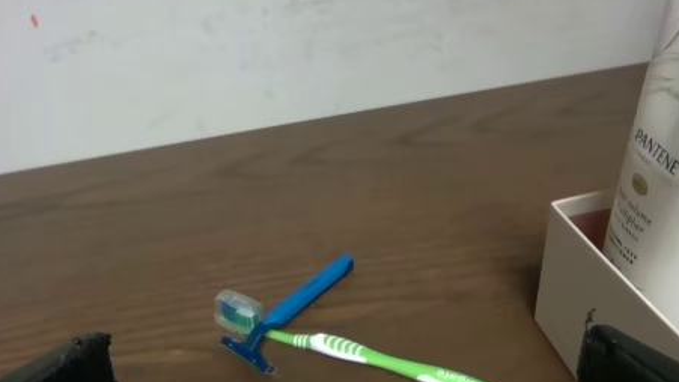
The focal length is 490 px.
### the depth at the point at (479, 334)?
The camera is separated from the point at (479, 334) by 31.2 cm.

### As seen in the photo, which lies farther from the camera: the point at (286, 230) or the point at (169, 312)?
Between the point at (286, 230) and the point at (169, 312), the greater distance from the camera belongs to the point at (286, 230).

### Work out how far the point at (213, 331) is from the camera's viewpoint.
Along the camera's viewing axis, the point at (213, 331) is 33.6 cm out.

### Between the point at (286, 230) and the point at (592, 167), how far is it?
The direct distance between the point at (592, 167) and the point at (286, 230) works out to 29.4 cm.

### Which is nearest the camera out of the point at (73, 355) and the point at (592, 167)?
For the point at (73, 355) versus the point at (592, 167), closer to the camera is the point at (73, 355).

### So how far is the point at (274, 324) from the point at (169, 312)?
The Euclidean distance from the point at (274, 324) to the point at (169, 312) measures 9.1 cm.

